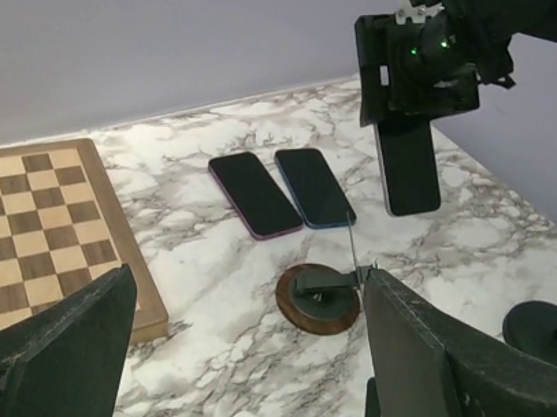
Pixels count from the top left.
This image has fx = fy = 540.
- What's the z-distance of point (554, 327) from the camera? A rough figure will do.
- 61 cm.
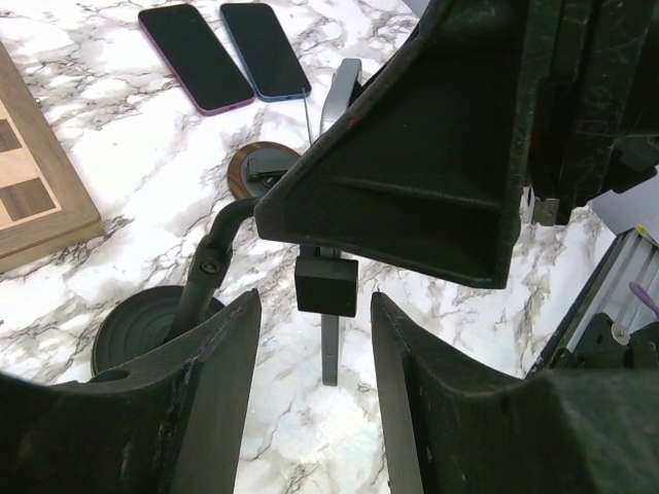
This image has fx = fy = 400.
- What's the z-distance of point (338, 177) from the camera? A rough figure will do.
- 12 cm.
